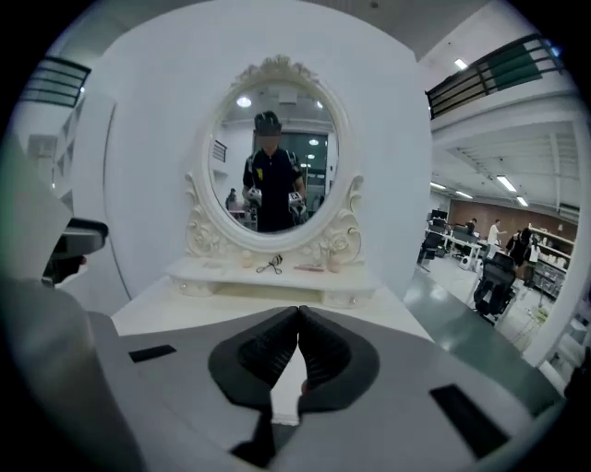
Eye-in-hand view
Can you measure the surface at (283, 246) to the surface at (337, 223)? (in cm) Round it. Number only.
20
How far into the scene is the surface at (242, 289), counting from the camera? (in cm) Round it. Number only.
47
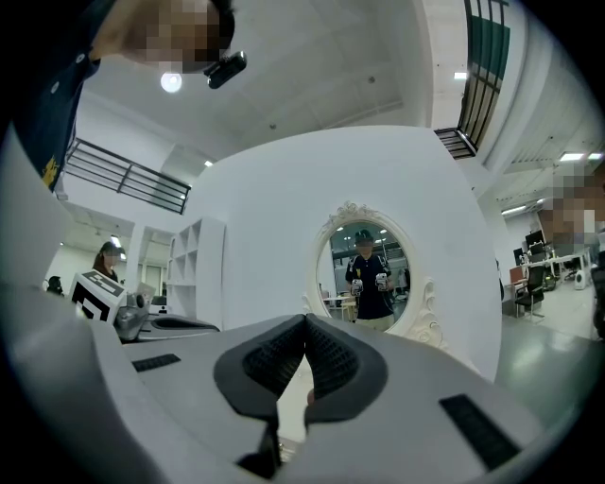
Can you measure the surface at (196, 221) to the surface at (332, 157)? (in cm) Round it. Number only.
139
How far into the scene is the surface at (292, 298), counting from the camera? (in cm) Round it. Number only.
81
